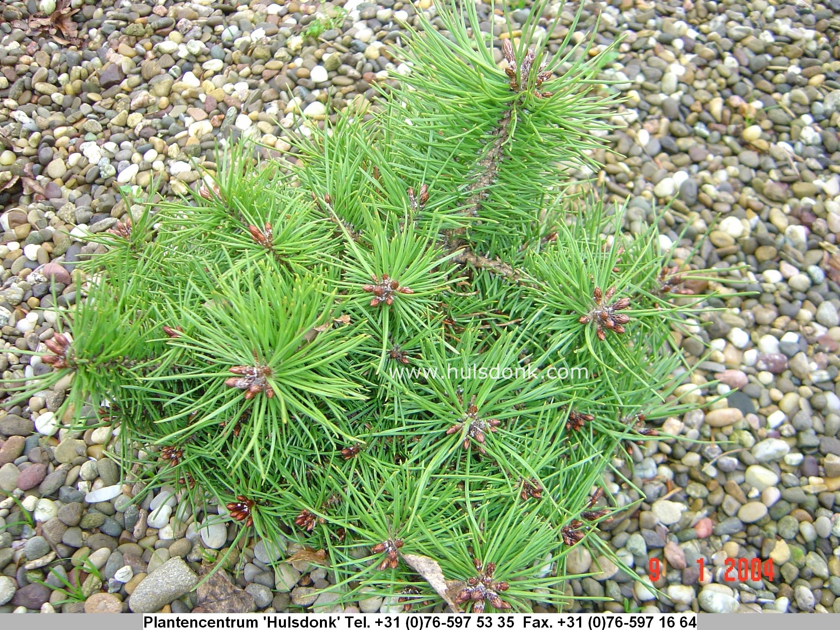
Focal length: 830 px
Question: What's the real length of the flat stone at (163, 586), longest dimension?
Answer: 1.8 inches

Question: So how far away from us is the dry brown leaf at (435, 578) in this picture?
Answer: 18.8 inches

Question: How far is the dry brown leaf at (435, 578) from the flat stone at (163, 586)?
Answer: 7.3 inches

